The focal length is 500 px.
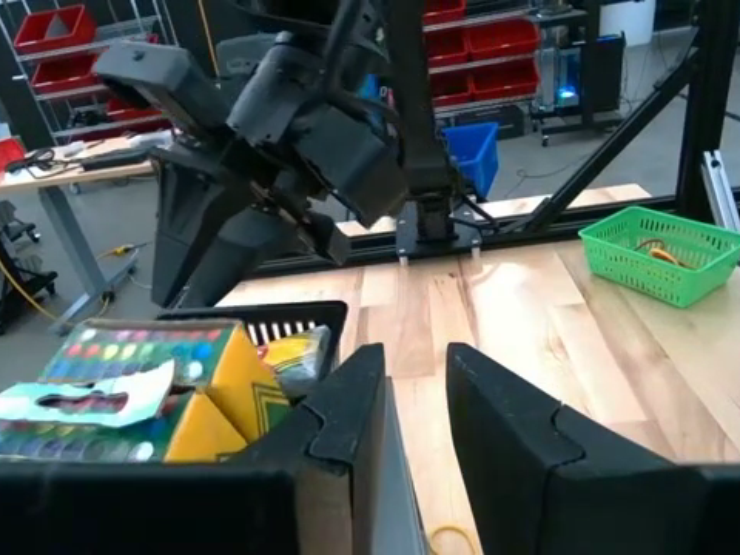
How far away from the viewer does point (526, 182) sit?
304.7 centimetres

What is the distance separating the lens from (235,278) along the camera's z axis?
29.2 centimetres

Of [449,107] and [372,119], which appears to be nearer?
[372,119]

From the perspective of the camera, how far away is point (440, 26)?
3.79 metres

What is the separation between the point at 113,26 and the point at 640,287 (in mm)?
4671

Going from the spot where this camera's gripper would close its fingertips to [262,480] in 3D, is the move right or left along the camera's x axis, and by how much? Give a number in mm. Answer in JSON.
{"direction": "left", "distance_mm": 18}

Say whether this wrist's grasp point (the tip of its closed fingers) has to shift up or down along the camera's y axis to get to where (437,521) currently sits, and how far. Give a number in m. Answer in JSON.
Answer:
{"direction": "down", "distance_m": 0.167}

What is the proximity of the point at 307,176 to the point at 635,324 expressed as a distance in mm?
426

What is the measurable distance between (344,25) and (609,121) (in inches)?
149.48

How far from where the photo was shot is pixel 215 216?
25.8cm

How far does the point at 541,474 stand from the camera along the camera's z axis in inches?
2.37

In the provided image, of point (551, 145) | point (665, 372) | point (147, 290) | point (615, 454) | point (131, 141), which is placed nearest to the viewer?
point (615, 454)

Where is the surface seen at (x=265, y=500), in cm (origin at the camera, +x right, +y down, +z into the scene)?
(-0.7, 1.5, 3.4)

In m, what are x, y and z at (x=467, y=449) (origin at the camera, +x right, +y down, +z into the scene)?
(0.018, 0.031, 0.089)

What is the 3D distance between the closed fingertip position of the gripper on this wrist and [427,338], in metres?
0.48

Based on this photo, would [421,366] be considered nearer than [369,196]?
No

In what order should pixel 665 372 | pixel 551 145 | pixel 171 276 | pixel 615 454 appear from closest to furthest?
pixel 615 454, pixel 171 276, pixel 665 372, pixel 551 145

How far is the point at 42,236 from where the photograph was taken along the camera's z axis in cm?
349.8

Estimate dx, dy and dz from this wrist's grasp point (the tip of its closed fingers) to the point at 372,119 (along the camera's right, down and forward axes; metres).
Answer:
(-0.009, -0.108, 0.169)

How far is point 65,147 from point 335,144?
8.683 ft

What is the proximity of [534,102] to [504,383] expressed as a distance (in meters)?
4.07

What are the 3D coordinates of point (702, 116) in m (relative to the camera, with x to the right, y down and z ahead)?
(0.427, -0.207, 0.635)

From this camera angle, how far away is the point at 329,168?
260 millimetres

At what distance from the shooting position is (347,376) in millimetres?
86

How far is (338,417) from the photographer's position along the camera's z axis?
0.232ft

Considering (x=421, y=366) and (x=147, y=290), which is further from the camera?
(x=147, y=290)

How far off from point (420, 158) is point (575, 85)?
3.42m
